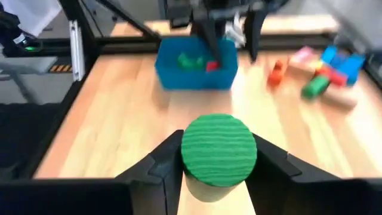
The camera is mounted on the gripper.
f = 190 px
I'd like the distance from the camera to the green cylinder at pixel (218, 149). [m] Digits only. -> 0.075
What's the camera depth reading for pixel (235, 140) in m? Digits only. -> 0.077
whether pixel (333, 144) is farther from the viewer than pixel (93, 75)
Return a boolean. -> false
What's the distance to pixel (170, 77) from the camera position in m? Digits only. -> 0.433
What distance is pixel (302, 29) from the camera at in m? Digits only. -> 0.611
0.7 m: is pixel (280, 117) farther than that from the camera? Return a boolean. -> false
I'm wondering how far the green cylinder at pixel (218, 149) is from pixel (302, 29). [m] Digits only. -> 0.689
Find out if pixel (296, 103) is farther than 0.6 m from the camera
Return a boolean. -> false
